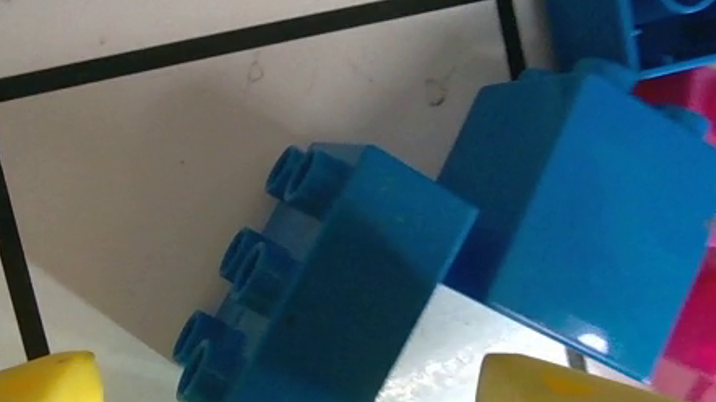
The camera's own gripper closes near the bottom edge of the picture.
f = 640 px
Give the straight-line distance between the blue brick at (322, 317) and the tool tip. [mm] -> The blue brick at (322, 317) is 14 millimetres away.
